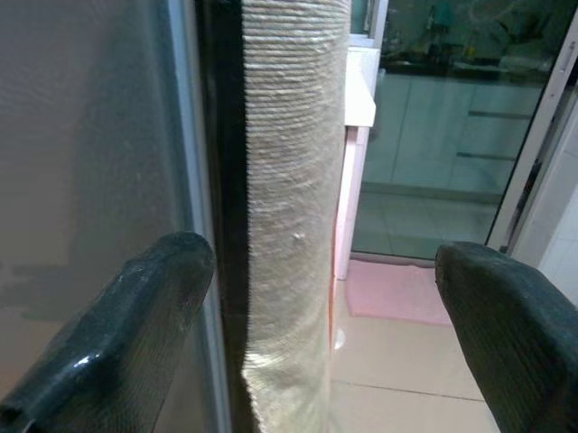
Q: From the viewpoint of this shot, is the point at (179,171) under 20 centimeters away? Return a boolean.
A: true
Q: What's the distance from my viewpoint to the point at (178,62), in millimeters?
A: 99
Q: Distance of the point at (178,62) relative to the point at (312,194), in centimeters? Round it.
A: 6
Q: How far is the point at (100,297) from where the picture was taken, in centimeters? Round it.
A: 7
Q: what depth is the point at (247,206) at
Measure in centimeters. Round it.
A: 11
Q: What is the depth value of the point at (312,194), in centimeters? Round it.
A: 12
